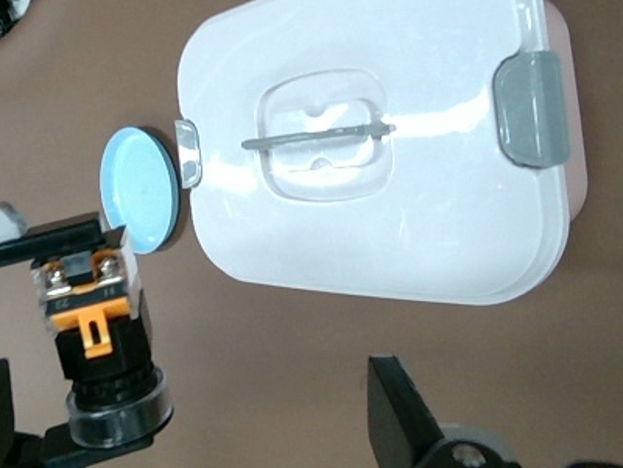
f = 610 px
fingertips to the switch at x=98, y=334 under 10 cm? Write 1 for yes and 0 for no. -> 1
